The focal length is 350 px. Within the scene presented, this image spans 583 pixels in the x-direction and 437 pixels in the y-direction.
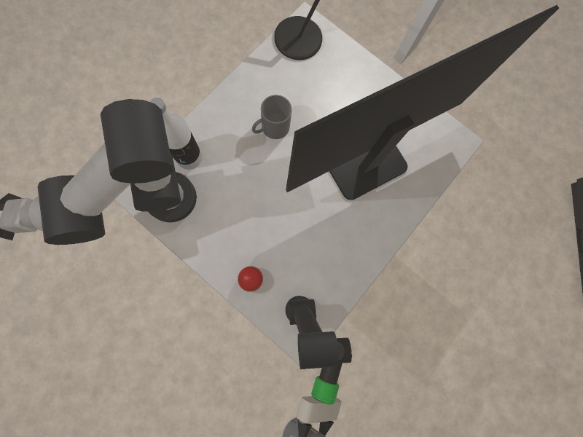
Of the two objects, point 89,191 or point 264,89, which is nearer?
point 89,191

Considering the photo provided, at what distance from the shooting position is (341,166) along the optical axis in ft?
3.42

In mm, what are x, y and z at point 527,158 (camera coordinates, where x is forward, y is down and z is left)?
(2108, -359, -1410)

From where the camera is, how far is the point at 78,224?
0.69 m

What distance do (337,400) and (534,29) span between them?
2.952ft

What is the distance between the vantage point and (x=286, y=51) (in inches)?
43.31

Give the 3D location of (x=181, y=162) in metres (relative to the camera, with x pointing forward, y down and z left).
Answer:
(0.965, -0.154, 0.299)

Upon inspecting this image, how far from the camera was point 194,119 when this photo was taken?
1057mm

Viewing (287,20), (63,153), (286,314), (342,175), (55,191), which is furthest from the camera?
(63,153)

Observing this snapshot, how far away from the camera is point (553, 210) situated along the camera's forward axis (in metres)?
2.05

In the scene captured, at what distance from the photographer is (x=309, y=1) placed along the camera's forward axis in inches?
88.12

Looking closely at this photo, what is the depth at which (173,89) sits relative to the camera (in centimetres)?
206.3

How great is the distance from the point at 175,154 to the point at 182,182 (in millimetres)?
93

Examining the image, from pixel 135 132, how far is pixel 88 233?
0.836ft

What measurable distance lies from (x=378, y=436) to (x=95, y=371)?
1.43m

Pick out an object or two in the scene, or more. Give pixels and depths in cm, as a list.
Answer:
- bottle [179, 138]: 84.0 cm
- mug [275, 113]: 107.1 cm
- monitor [393, 114]: 73.5 cm

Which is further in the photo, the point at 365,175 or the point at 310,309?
the point at 365,175

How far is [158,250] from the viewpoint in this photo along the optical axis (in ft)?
6.15
